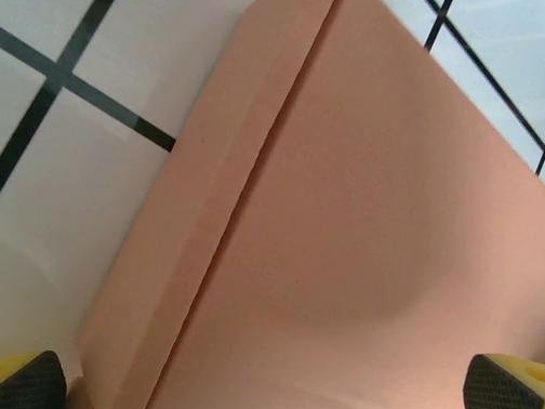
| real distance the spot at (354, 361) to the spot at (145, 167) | 7 centimeters |
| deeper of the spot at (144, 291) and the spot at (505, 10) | the spot at (505, 10) |
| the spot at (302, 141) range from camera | 9 centimeters |
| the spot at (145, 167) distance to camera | 11 centimeters |
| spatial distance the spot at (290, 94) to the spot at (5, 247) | 7 centimeters |
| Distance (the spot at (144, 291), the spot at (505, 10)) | 19 centimeters |
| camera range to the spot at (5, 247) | 9 centimeters |
